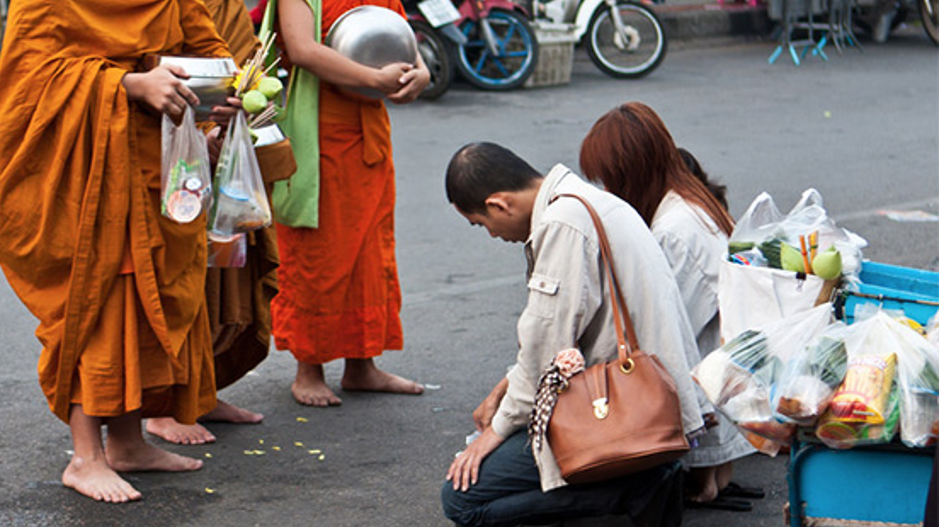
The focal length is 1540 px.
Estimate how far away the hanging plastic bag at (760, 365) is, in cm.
298.0
